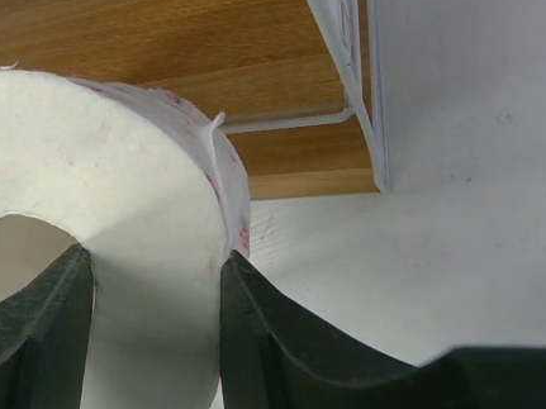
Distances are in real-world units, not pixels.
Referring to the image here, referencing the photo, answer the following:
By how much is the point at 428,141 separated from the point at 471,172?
0.040 m

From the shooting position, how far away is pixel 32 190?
0.126m

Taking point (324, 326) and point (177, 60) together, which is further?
point (177, 60)

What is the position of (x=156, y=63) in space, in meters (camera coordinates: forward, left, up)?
(0.252, 0.055, 0.066)

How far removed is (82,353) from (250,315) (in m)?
0.047

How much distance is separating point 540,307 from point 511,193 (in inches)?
3.33

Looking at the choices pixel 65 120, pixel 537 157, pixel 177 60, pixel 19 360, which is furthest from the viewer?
pixel 537 157

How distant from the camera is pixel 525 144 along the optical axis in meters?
0.453

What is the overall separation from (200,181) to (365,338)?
1.216 feet

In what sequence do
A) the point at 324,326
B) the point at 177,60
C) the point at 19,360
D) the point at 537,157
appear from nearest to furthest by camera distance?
1. the point at 19,360
2. the point at 324,326
3. the point at 177,60
4. the point at 537,157

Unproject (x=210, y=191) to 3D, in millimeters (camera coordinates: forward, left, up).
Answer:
(128, 15, 3)

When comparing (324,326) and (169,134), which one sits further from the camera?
(169,134)

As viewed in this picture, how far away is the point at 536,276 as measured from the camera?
1.459 feet

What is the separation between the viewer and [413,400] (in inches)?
1.69

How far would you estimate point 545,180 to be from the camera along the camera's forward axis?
1.470ft

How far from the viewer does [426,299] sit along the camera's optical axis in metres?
0.460

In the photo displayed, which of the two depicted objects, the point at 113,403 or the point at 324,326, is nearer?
the point at 324,326

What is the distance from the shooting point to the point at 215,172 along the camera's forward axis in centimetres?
13.4

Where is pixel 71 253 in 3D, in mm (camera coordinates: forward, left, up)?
(124, 47, -12)

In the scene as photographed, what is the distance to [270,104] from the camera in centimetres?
23.7

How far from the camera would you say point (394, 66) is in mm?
479

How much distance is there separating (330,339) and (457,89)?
418 mm

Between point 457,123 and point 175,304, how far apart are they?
0.381m
